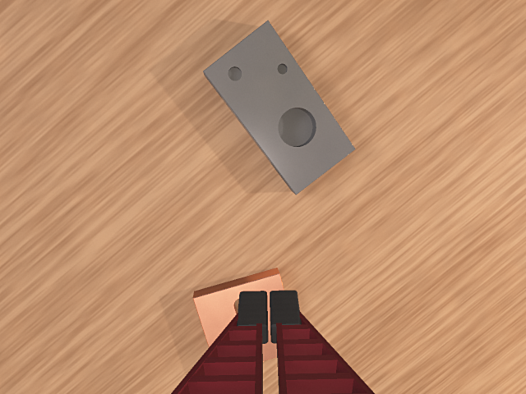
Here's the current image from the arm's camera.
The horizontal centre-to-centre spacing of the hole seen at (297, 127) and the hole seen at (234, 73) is 58 millimetres.
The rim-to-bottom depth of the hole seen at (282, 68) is 4 millimetres.
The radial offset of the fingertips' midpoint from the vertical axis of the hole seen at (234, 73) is 102 millimetres.
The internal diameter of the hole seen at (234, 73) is 9 millimetres.
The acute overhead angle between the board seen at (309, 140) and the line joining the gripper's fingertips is 54 degrees.
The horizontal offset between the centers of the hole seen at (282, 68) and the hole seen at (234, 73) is 34 millimetres.
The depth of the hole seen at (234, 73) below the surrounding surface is 3 millimetres.
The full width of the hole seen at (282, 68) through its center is 7 millimetres.
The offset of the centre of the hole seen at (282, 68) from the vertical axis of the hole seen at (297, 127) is 42 millimetres.
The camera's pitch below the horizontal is 78 degrees.
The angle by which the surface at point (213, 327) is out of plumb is 90 degrees.
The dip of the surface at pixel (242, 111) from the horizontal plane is 0 degrees.
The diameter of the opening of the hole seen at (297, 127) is 28 millimetres.
